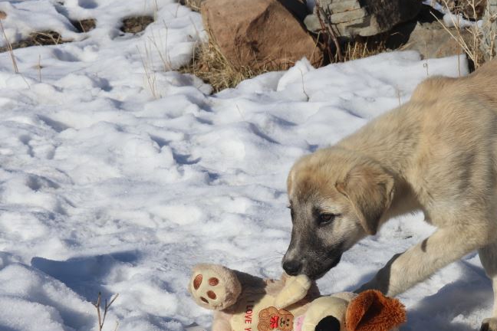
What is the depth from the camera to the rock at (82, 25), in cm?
943.8
